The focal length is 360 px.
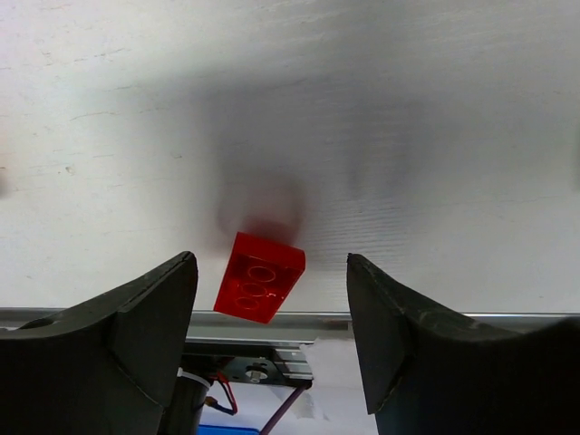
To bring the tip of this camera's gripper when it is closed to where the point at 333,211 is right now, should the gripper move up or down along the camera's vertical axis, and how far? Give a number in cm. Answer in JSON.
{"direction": "up", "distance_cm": 2.1}

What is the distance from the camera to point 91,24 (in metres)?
0.107

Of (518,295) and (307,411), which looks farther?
(307,411)

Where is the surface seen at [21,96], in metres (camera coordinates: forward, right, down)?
(0.131, -0.098, -0.046)

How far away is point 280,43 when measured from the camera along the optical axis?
0.103 m

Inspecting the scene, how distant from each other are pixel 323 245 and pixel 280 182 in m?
0.045

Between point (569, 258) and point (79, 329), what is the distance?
0.190 meters

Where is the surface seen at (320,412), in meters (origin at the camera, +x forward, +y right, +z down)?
(0.430, 0.045, 0.233)

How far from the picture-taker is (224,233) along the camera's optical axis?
179 millimetres

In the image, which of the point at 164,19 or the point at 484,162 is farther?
the point at 484,162

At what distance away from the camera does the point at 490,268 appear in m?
0.171

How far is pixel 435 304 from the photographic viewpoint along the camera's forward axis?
91 millimetres

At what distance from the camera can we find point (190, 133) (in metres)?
0.134

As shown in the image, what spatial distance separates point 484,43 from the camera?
96mm

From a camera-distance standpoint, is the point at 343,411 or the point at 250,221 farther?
the point at 343,411

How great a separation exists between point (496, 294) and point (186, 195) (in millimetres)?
167

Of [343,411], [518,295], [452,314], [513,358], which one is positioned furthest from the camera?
[343,411]

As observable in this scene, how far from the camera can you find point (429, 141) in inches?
4.79

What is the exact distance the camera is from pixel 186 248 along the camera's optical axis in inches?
7.68

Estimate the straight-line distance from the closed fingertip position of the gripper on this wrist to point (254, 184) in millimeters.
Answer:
33

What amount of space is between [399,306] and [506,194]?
0.080 m

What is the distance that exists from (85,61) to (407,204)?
0.129 metres

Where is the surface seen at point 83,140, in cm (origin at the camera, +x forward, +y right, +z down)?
(14.3, -8.1, -3.3)

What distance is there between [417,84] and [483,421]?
3.56 inches

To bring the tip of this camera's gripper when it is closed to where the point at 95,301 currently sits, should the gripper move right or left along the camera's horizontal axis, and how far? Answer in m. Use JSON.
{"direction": "left", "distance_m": 0.044}

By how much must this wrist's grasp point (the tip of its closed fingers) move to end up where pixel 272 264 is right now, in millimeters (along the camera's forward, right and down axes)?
(5, 1, 2)

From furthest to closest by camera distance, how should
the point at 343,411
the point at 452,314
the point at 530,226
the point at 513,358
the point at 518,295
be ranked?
the point at 343,411 → the point at 518,295 → the point at 530,226 → the point at 452,314 → the point at 513,358
